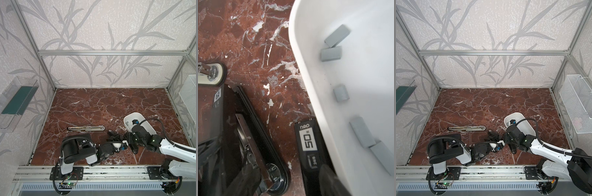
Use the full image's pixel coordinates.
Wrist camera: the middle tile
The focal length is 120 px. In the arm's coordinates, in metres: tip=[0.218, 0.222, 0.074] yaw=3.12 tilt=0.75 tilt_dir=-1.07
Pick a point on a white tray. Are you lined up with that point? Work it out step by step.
White tray: at (305, 67)
Going straight down, the gripper lands at: (305, 151)
Gap right in the image ≈ 0.019 m
Gap up in the image ≈ 0.072 m
Image right, in the arm's axes = (cos(yaw), sin(yaw)) = (cos(3.12), sin(3.12)) = (-1.000, 0.022)
Image up, in the arm's axes = (-sin(yaw), cos(yaw)) = (-0.022, -1.000)
Move = gap right × image right + gap up × image up = 0.019 × (-1.000, 0.022) + 0.072 × (-0.022, -1.000) = (-0.021, -0.072) m
Target = tip + move = (0.218, 0.222) + (-0.021, -0.072) = (0.197, 0.150) m
Distance to move = √((-0.021)² + (-0.072)²) = 0.075 m
Lined up (within 0.02 m)? 0.075 ≥ 0.02, so no
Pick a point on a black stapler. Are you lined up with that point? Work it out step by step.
Black stapler: at (259, 129)
Going straight down, the gripper lands at: (305, 151)
Gap right in the image ≈ -0.063 m
Gap up in the image ≈ 0.025 m
Image right, in the arm's axes = (cos(yaw), sin(yaw)) = (cos(3.12), sin(3.12)) = (-1.000, 0.022)
Image up, in the arm's axes = (-sin(yaw), cos(yaw)) = (-0.022, -1.000)
Move = gap right × image right + gap up × image up = -0.063 × (-1.000, 0.022) + 0.025 × (-0.022, -1.000) = (0.062, -0.026) m
Target = tip + move = (0.218, 0.222) + (0.062, -0.026) = (0.280, 0.196) m
Distance to move = √(0.062² + (-0.026)²) = 0.067 m
Lined up (within 0.02 m)? 0.067 ≥ 0.02, so no
